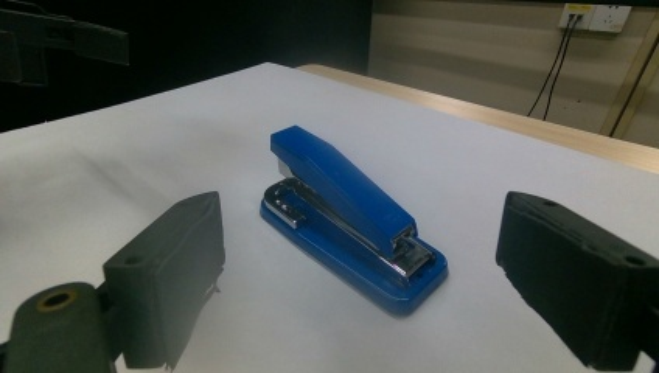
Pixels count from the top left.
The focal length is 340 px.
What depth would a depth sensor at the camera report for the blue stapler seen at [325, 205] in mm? 215
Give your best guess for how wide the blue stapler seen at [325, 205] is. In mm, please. 59
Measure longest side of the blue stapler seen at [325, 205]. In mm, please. 128
